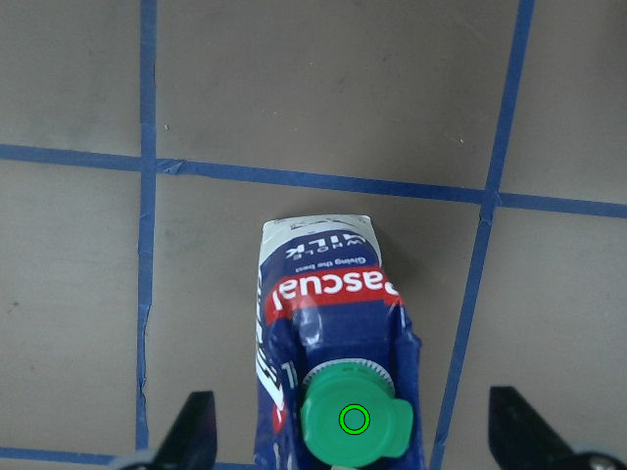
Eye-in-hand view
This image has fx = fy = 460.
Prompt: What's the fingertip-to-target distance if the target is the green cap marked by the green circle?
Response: 2.0 centimetres

